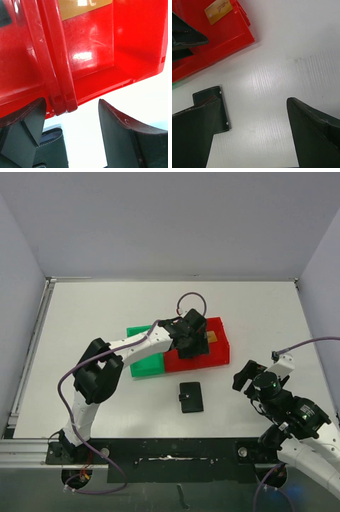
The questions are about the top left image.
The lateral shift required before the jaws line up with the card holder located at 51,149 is 2.9 centimetres to the left.
